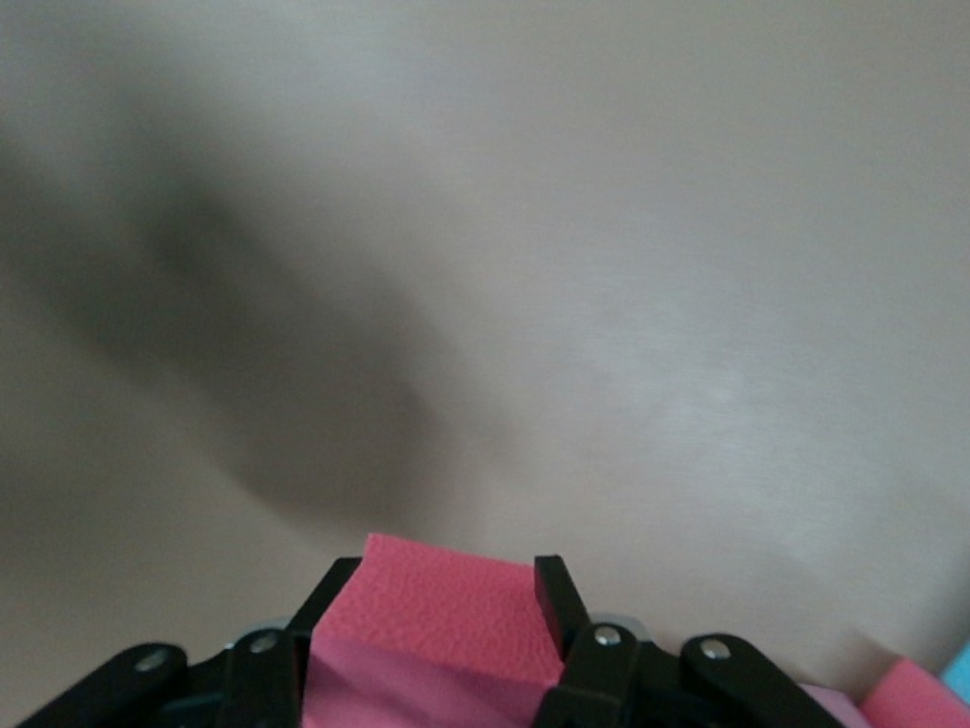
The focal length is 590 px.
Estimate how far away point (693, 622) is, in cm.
27.0
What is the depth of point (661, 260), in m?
0.243
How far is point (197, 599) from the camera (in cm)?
27.0
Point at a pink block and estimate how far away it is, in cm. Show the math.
Position in the image: (432, 637)
Edge pixels: (314, 631), (547, 631)
Apparent size = 547 − 314 = 233 px
True size ≈ 5.1 cm
Depth = focal length × true size ÷ apparent size = 590 × 5.1 ÷ 233 = 12.9 cm
